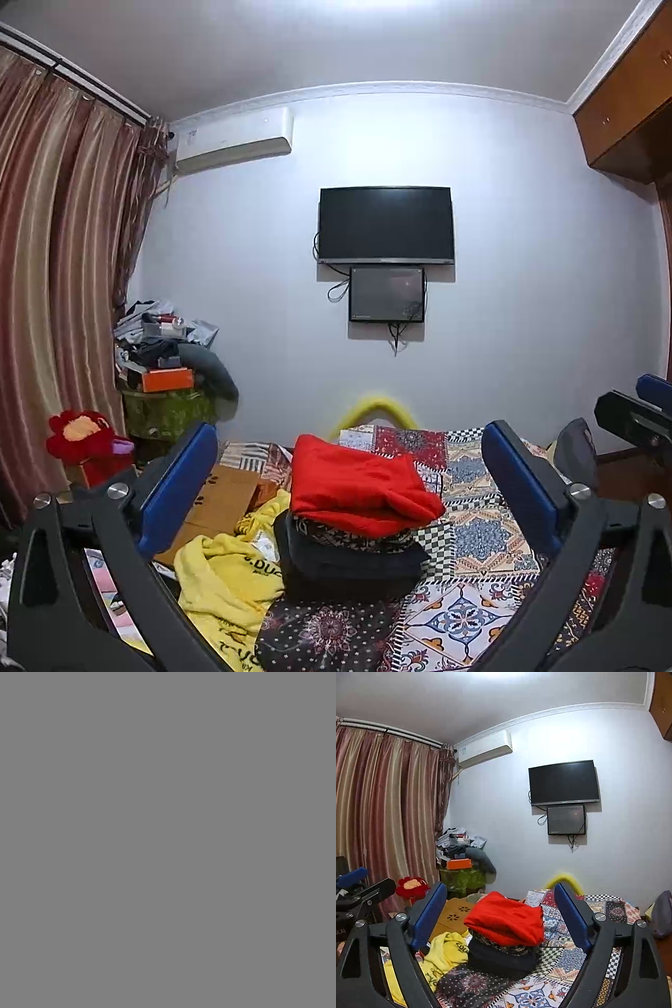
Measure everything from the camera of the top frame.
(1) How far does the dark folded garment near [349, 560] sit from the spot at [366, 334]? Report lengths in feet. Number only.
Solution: 4.5
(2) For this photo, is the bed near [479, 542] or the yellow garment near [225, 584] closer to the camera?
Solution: yellow garment
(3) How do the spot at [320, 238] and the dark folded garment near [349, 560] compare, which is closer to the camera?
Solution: dark folded garment near [349, 560]
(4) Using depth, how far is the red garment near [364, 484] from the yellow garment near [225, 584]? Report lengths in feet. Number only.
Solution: 1.1
